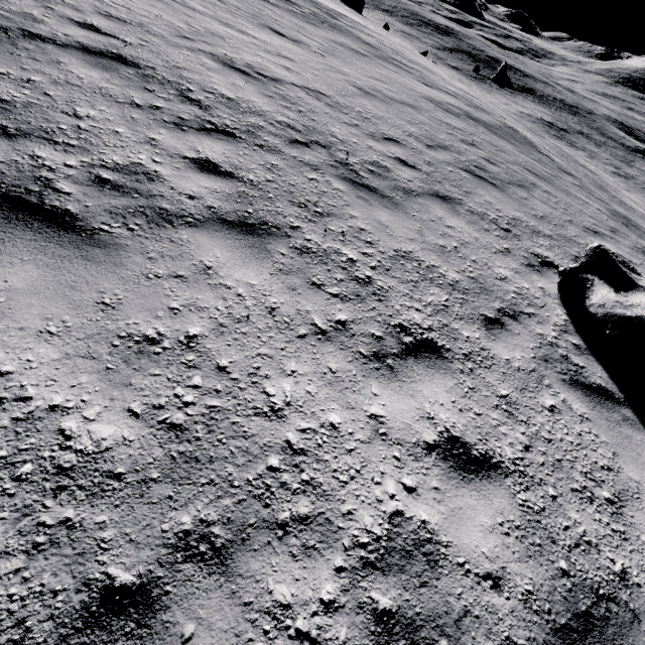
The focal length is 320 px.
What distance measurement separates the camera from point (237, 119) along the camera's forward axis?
5090 millimetres

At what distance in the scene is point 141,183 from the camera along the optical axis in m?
3.31

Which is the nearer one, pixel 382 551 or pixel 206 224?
pixel 382 551

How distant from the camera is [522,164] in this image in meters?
10.4

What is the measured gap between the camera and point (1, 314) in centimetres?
202

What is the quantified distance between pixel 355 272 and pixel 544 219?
20.5 ft

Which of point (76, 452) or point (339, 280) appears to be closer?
point (76, 452)

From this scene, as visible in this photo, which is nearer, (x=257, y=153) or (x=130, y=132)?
(x=130, y=132)

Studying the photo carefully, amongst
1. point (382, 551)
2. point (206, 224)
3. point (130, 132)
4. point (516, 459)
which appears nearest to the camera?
point (382, 551)

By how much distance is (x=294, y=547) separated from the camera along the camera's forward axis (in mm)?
1770

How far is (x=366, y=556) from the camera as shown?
6.09 ft

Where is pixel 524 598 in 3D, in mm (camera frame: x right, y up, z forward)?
(1254, -1711, 2002)

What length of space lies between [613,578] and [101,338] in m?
3.92

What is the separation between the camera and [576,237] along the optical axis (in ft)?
24.0

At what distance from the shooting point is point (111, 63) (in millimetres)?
4781

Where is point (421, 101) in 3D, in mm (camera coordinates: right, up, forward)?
(3400, 7577, 11047)

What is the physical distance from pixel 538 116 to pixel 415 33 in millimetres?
37467

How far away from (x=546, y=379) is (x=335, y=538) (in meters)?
3.00

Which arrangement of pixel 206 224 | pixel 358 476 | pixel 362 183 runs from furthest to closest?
1. pixel 362 183
2. pixel 206 224
3. pixel 358 476

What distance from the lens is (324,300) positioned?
3.15m

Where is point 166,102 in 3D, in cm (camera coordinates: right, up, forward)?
(-224, 316, 463)

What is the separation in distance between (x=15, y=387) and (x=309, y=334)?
1917 mm

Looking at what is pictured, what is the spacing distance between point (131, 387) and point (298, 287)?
1661 mm
